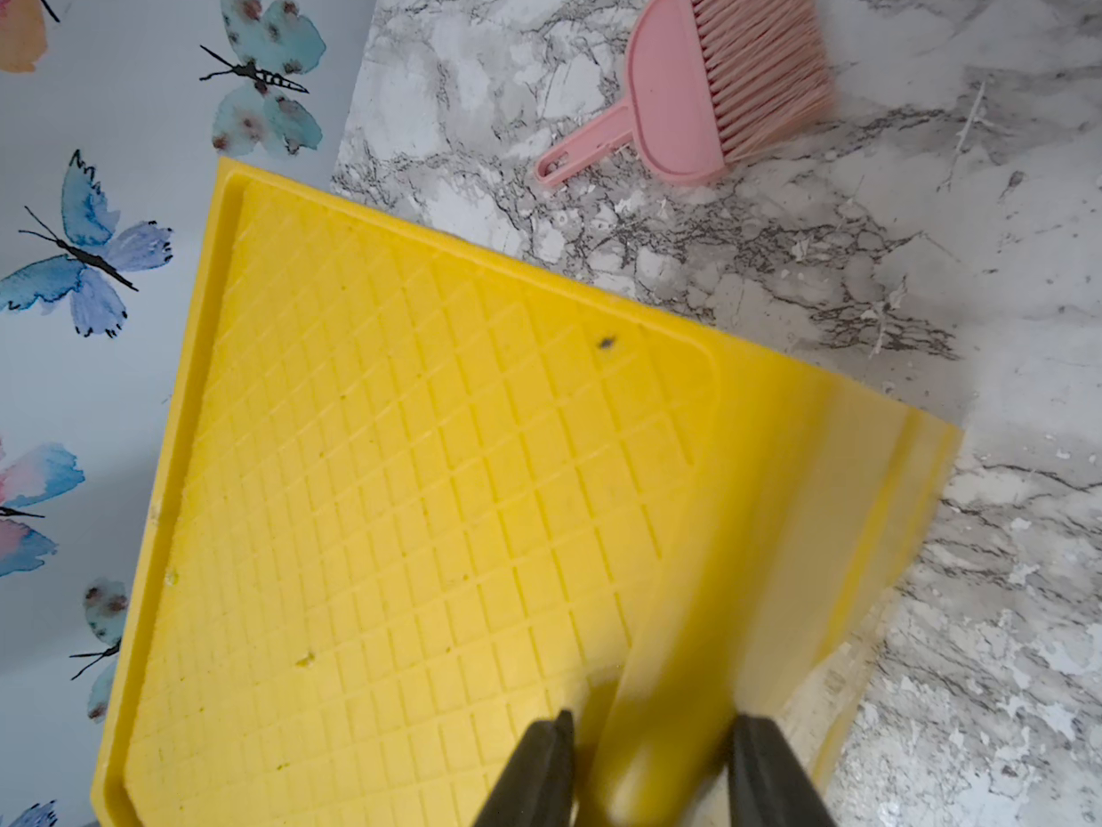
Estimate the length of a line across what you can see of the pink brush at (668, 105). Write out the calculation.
Actual span ≈ 18.1 cm
Edges: (553, 187), (815, 1)
Span in pixels = √((815 - 553)² + (187 - 1)²) = 321 px
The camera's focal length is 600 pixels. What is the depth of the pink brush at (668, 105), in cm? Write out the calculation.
Depth = focal length · actual span / span in pixels = 600 · 18.1 / 321 = 33.8 cm
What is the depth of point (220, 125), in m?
0.535
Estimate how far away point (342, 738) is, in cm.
13.6
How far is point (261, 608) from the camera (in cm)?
15.7
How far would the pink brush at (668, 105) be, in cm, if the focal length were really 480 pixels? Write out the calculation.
Depth = focal length · actual span / span in pixels = 480 · 18.1 / 321 = 27.1 cm
